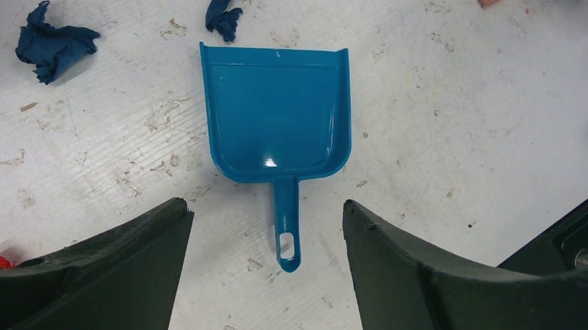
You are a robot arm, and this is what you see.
Quick one: fingertip distance to the bright blue dustpan at (277,89)? Measure in centimeters. Round it.

The gap is 15 cm.

Does the dark blue scrap at (53,47) appear on the right-hand side relative to the gripper? Yes or no?

no

how much further forward from fingertips to the dark blue scrap at (53,47)
Measure in centimeters. Round it.

Something like 12 cm.

